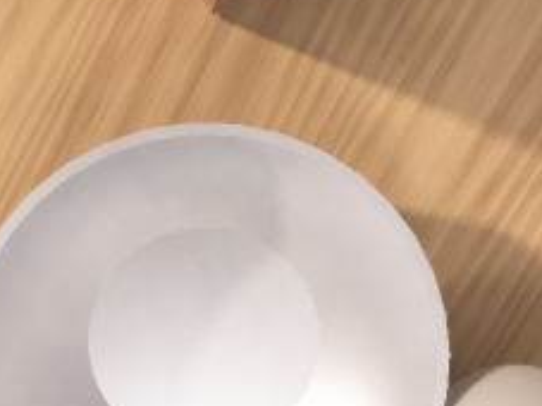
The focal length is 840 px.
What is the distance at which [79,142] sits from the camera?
0.241m

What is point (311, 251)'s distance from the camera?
24.2cm

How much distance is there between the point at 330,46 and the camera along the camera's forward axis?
0.245 m

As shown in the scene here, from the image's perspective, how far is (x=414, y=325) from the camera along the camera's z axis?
0.748 feet

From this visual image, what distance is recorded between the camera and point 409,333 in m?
0.230

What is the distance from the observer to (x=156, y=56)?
241mm
